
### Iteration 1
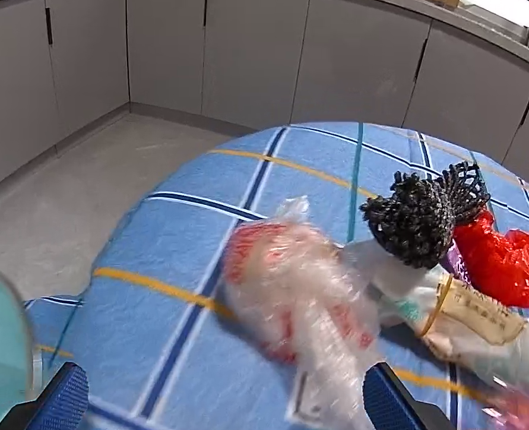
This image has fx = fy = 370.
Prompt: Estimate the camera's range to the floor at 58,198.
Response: 3.9 feet


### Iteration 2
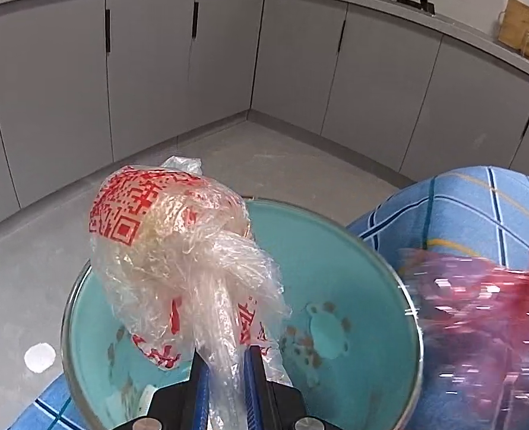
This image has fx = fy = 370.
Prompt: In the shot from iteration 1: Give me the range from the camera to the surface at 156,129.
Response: 5.4 feet

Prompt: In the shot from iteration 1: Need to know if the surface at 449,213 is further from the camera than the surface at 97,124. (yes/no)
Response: No

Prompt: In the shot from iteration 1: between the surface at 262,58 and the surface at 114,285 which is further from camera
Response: The surface at 262,58

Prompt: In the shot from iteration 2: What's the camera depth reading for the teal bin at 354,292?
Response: 0.9 feet

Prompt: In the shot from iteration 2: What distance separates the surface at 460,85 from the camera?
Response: 4.0 feet

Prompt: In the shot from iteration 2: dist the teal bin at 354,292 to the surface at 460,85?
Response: 4.3 feet

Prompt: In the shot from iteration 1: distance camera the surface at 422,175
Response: 1.1 feet

